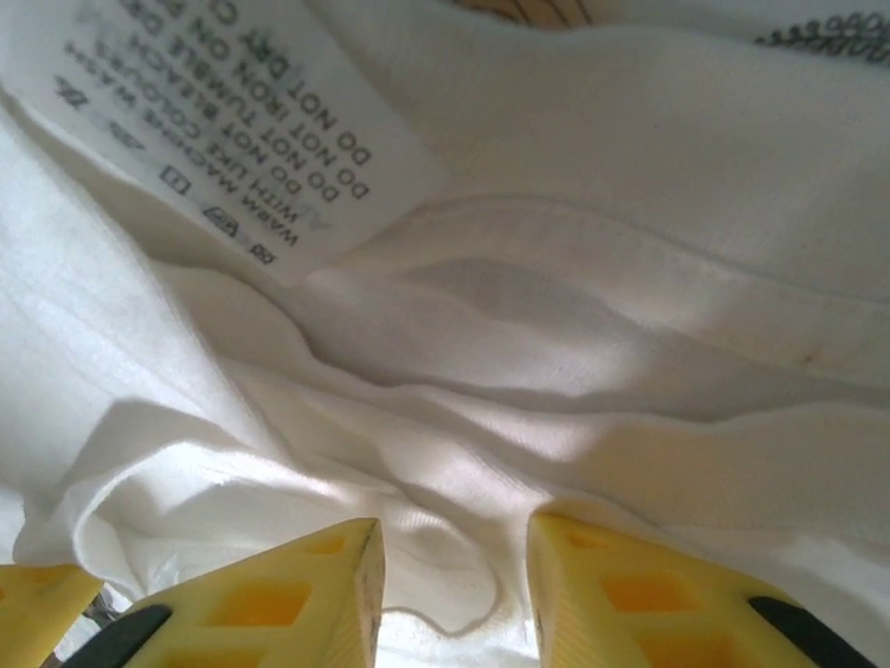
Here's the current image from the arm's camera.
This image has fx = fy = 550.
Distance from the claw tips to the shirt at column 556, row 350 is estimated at 4.1 cm.
